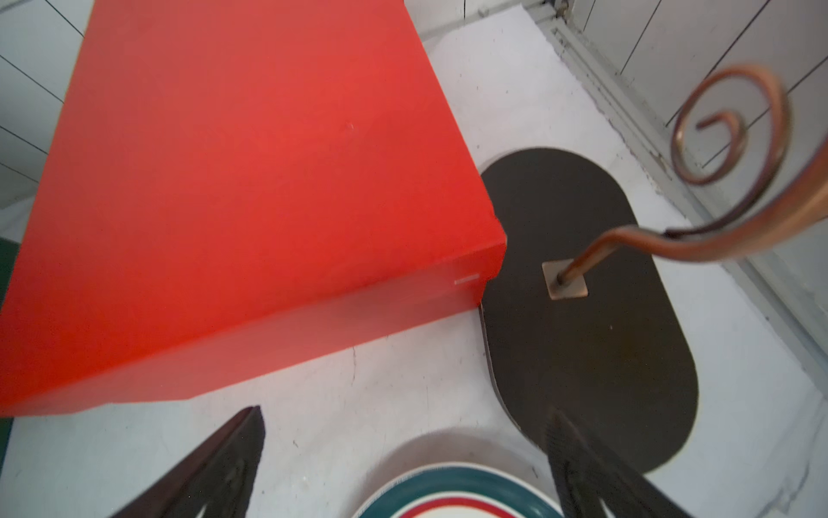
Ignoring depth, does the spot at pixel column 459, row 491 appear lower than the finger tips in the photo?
yes
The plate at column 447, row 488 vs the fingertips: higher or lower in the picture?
lower
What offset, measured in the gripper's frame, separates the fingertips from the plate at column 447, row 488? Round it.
right by 0.02 meters, down by 0.11 meters, forward by 0.04 meters
